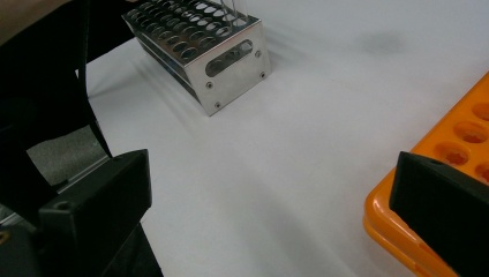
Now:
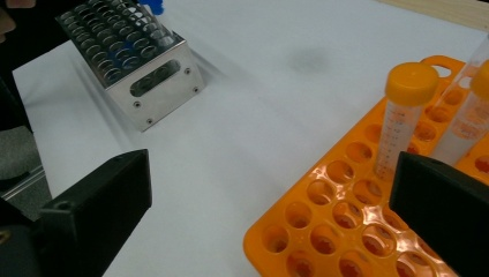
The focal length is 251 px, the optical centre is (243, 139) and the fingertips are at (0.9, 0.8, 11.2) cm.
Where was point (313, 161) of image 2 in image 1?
[414, 137]
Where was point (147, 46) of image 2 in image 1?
[220, 28]
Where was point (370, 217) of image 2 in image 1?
out of view
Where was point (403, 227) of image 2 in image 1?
out of view
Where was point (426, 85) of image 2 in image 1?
out of view
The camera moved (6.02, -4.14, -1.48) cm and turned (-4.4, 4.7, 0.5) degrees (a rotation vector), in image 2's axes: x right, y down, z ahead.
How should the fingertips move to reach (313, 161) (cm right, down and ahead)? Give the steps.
In image 1: (414, 137)
Lens distortion: small
Without the rotation = (414, 137) rotated by (4.4, -4.7, -0.5) degrees = (386, 117)
Shift in x = 386 - 313 = 73 px
Pixels from centre = 386 - 243 = 143 px
Depth = (focal length * move right - pixels from centre * move ahead) / shift = (251 * 6.02 - 143 * (-1.48)) / 73 = (1511.02 - (-211.64)) / 73 = 1722.66 / 73 = 23.6 cm
Right of the camera = (x - centre x) * depth / focal length = (313 - 243) * 23.6 / 251 = 6.6 cm
Down from the camera = (y - centre y) * depth / focal length = (161 - 139) * 23.6 / 251 = 2.1 cm
From the fingertips = (right, down, depth) - fingertips = (6.6, 2.1, 23.6) - (0.9, 0.8, 11.2) = (5.7, 1.3, 12.4) cm
Between the fingers? no
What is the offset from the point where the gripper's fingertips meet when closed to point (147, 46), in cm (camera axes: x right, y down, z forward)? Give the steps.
In image 1: (220, 28)
Lens distortion: small
Without the rotation = (220, 28) rotated by (4.4, -4.7, -0.5) degrees = (197, 3)
Shift in x = 197 - 147 = 50 px
Pixels from centre = 197 - 243 = -46 px
Depth = (focal length * move right - pixels from centre * move ahead) / shift = (251 * 6.02 - (-46) * (-1.48)) / 50 = (1511.02 - 68.08) / 50 = 1442.94 / 50 = 28.9 cm
Right of the camera ~ -11.2 cm
Down from the camera ~ -10.7 cm
From the fingertips = (right, down, depth) - fingertips = (-11.2, -10.7, 28.9) - (0.9, 0.8, 11.2) = (-12.1, -11.5, 17.7) cm
Between the fingers? no
